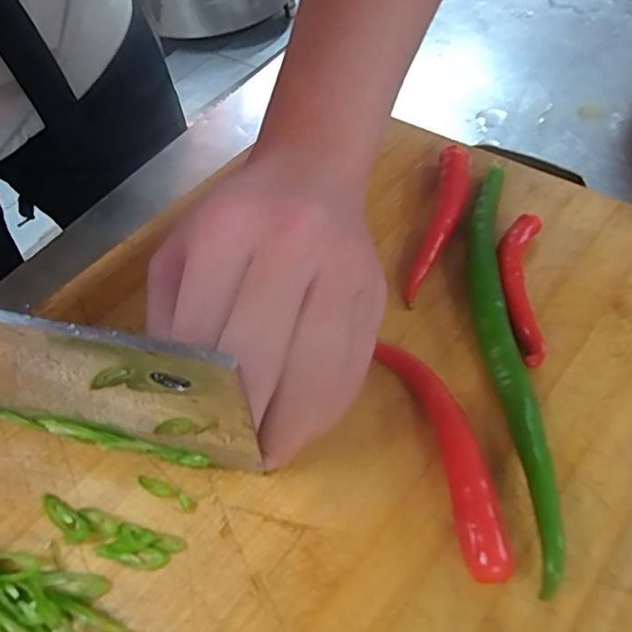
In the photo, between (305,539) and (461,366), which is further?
(461,366)

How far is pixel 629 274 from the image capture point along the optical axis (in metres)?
0.233

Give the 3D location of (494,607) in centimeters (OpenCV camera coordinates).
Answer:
(5.2, 8.6, 16.7)

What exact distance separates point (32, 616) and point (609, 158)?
348 millimetres

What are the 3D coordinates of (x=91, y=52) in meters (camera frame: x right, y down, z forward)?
(-0.180, -0.211, 0.408)

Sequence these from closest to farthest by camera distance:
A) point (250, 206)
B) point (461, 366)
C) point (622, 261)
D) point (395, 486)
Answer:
point (250, 206) → point (395, 486) → point (461, 366) → point (622, 261)

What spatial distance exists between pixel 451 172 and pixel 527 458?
142 mm

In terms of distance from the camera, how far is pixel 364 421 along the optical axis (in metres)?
0.204

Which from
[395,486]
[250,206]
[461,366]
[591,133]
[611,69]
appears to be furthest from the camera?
[611,69]

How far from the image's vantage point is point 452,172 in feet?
0.864

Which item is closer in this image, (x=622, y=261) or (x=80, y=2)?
(x=622, y=261)

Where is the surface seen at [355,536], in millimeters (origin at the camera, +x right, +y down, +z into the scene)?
(13, 72, 181)

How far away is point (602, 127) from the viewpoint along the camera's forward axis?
0.330m

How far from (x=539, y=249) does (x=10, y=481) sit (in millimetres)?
240

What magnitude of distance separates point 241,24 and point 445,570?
7.136ft

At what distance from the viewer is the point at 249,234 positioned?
0.542 feet

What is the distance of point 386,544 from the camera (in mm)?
179

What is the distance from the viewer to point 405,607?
16.8 centimetres

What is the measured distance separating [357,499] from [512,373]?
0.236 feet

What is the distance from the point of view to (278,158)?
0.764ft

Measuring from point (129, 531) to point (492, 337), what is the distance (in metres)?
0.149

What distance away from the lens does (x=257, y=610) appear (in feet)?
0.559

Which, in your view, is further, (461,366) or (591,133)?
(591,133)
